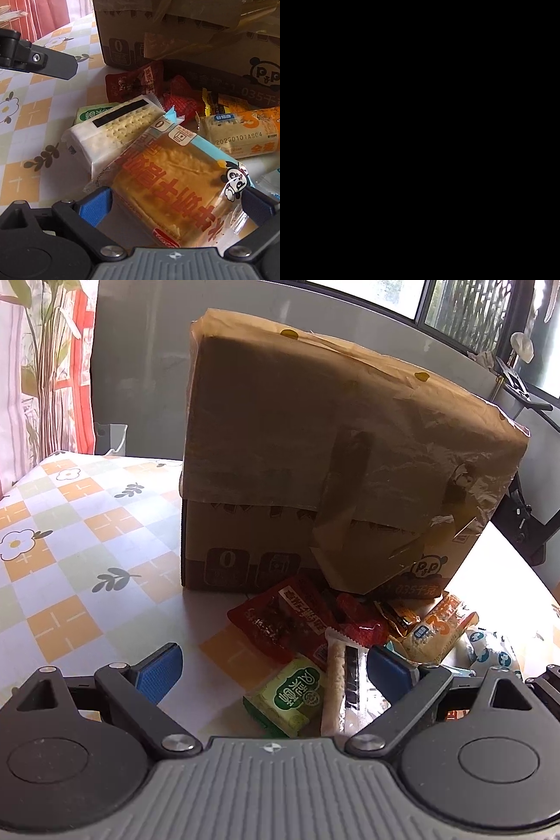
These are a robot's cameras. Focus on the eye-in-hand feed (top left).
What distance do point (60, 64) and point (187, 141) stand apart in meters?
0.107

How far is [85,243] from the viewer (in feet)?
0.211

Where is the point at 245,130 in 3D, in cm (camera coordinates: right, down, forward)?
(9.3, -0.8, 17.8)

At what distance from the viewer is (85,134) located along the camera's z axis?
18.5 centimetres

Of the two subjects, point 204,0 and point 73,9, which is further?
point 73,9

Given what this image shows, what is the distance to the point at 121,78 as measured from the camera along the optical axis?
28.3 centimetres

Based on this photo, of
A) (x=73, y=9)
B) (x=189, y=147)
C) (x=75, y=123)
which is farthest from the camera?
(x=73, y=9)

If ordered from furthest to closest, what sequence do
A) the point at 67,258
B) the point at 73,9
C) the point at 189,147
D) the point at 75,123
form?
the point at 73,9 → the point at 75,123 → the point at 189,147 → the point at 67,258

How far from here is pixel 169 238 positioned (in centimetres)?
10.6

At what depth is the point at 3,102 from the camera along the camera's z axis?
31.5 centimetres

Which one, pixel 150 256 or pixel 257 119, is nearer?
pixel 150 256

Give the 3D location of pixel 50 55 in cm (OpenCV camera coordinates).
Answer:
(-6.5, -5.8, 13.7)

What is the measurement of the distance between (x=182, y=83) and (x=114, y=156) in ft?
0.403

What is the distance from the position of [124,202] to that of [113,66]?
0.819 feet

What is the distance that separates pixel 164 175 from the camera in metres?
0.128

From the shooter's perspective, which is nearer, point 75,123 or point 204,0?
point 204,0

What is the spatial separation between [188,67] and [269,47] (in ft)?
0.339

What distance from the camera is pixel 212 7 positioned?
178 mm

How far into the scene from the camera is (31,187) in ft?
0.666

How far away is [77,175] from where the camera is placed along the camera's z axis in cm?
20.6

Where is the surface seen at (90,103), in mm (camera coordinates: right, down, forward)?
(-65, -46, 276)

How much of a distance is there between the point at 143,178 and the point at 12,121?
0.813ft

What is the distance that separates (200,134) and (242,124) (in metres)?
0.041
